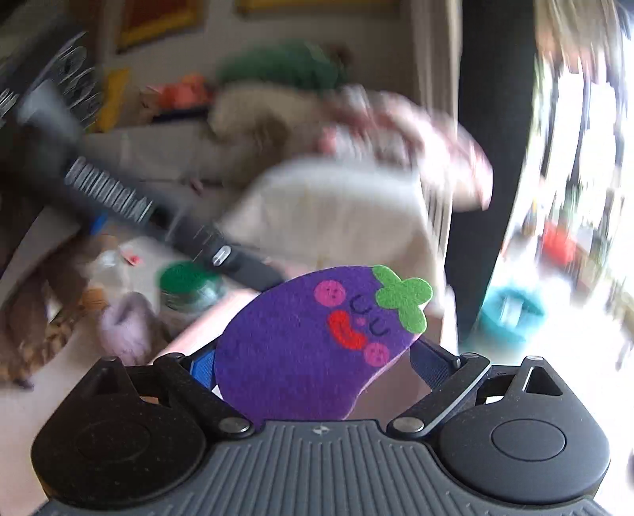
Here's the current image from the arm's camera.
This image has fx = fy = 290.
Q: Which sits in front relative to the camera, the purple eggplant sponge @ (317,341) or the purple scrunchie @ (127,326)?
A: purple eggplant sponge
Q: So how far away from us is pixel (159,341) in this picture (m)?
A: 0.283
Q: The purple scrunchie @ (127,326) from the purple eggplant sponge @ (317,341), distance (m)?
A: 0.230
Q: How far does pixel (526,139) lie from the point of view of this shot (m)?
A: 0.715
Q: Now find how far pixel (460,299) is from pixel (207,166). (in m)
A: 1.109
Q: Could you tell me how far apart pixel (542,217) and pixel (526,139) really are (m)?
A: 2.254
